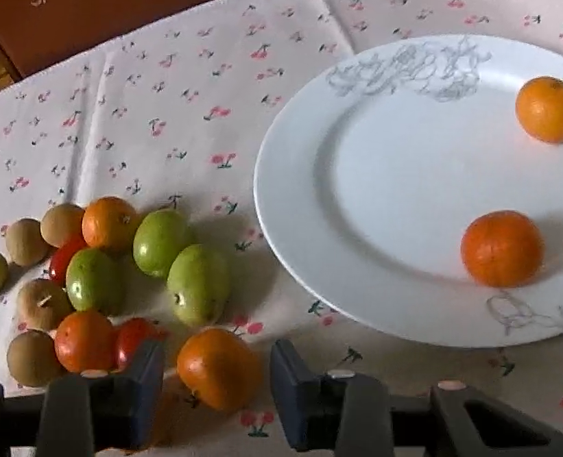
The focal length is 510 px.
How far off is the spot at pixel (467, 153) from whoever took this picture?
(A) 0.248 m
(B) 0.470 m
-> (A) 0.248 m
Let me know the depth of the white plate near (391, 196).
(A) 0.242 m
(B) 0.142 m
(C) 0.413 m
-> (A) 0.242 m
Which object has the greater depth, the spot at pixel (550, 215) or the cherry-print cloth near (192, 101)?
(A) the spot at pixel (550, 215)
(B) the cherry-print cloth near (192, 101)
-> (B) the cherry-print cloth near (192, 101)
